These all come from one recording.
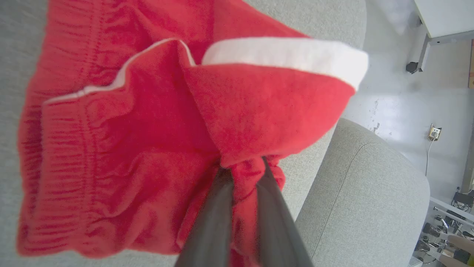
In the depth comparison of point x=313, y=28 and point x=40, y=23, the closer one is point x=40, y=23.
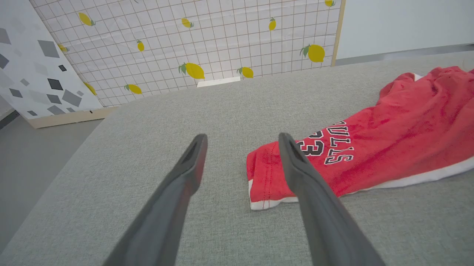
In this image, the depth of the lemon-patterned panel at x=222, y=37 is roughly 804 millimetres.
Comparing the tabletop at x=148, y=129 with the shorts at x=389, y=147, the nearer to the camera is the shorts.
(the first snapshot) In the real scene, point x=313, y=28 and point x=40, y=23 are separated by 221 millimetres, point to point.
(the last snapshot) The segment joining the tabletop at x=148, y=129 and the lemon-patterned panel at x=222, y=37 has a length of 636 millimetres.
